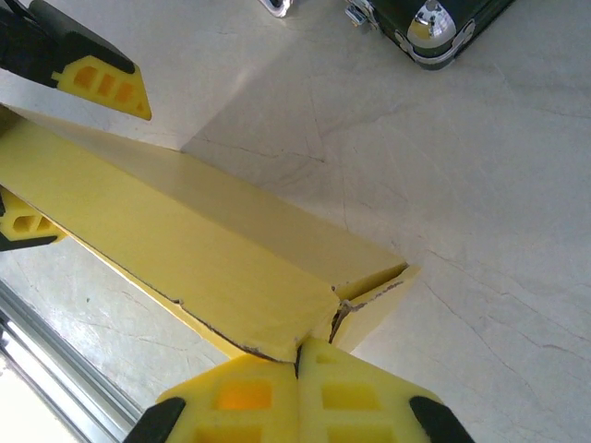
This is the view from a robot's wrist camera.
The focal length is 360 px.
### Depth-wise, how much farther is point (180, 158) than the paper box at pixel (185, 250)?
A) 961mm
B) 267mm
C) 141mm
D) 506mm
C)

